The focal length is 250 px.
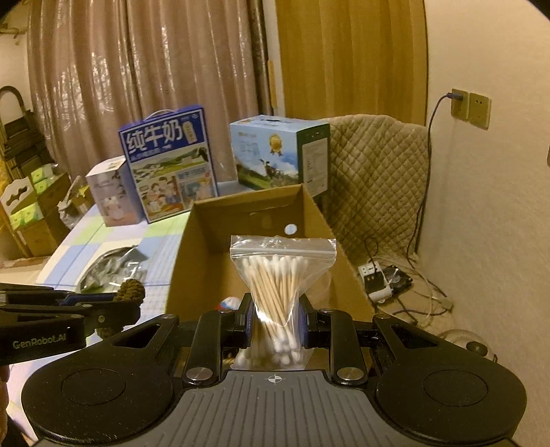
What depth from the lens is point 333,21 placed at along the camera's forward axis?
0.552m

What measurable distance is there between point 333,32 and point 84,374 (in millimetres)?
868

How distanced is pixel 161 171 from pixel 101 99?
1357 millimetres

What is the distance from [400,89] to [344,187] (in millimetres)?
398

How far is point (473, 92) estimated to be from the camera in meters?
0.460

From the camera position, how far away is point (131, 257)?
557 millimetres

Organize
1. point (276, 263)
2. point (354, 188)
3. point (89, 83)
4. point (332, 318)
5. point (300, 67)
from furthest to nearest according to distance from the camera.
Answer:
point (89, 83)
point (354, 188)
point (300, 67)
point (276, 263)
point (332, 318)

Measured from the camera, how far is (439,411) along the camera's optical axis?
38 mm

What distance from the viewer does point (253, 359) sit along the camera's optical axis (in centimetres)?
11.9

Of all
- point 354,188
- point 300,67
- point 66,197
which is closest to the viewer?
point 300,67

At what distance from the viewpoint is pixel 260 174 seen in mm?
719

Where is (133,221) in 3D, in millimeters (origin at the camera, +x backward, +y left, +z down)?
(-681, 418, -50)

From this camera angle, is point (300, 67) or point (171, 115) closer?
point (171, 115)

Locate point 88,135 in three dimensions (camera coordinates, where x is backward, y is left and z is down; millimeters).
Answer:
(-1406, 1351, -746)

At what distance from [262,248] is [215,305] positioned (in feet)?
0.987

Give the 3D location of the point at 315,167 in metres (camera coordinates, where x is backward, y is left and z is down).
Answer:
(-0.630, -0.102, -0.179)

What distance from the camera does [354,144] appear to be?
2.432 feet

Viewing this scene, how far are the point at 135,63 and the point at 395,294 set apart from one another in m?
1.853

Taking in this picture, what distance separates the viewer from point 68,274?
20.65 inches

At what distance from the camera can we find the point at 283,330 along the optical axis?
125 mm

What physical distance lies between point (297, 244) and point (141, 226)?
65.4 centimetres

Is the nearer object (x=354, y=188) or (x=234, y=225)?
(x=234, y=225)

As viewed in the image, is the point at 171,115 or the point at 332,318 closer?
the point at 332,318
